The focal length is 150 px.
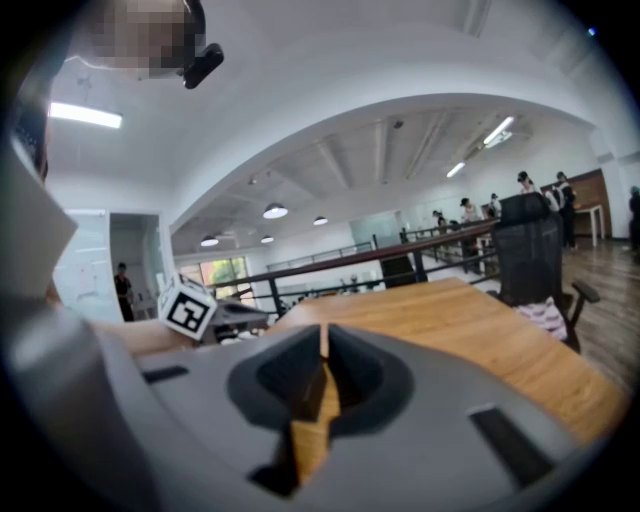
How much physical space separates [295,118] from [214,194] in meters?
1.381

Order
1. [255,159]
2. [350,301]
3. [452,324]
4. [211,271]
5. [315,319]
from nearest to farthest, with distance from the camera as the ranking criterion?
[452,324] < [315,319] < [350,301] < [255,159] < [211,271]

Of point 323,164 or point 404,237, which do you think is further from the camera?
point 404,237

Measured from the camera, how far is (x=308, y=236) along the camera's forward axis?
276.28 inches

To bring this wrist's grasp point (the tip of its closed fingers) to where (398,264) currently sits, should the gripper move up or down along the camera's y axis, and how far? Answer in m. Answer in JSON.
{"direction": "down", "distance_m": 0.471}

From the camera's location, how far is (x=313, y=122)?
1.053m

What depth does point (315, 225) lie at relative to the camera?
22.633ft

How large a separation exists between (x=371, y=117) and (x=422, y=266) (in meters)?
1.327

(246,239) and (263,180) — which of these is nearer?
(263,180)

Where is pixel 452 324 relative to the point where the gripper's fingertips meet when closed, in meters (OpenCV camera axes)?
(0.417, 0.186, 0.262)

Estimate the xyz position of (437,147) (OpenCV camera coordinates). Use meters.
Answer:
(3.491, -3.195, 3.471)

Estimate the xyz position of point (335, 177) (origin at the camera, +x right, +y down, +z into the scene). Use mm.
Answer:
(387, -2674, 5202)

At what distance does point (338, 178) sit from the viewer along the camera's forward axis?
206.87 inches

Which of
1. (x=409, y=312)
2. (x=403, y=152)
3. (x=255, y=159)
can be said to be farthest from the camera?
(x=403, y=152)

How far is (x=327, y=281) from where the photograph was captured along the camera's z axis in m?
6.729

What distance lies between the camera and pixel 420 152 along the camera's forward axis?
3764 mm

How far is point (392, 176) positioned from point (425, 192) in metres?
1.578

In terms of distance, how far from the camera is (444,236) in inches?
35.64

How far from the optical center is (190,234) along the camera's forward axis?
437.7 cm

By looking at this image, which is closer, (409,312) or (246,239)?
(409,312)

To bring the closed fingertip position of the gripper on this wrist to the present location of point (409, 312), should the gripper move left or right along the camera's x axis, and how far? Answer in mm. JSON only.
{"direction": "right", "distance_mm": 345}

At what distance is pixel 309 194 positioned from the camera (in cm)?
588.6

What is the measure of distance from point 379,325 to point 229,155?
6.866ft

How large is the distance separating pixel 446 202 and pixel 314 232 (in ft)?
19.691

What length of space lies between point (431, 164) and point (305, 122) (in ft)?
19.348

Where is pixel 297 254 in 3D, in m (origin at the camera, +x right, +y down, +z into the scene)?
(-1.331, 0.202, 7.224)

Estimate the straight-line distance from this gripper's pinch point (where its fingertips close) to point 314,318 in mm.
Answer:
659
